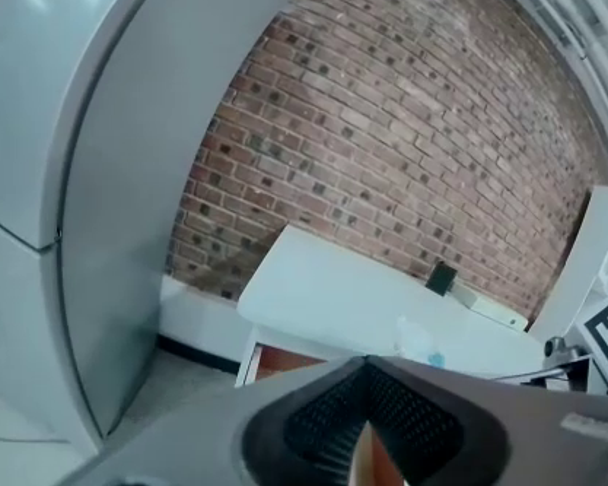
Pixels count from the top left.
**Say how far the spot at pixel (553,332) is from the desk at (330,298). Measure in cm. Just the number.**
169.5

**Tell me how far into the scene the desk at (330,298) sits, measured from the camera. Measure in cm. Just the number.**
41.4

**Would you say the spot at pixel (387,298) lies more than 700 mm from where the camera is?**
no

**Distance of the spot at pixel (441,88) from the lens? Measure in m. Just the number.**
0.727

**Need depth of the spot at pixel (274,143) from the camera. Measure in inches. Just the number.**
31.5

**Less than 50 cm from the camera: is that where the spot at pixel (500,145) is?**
no

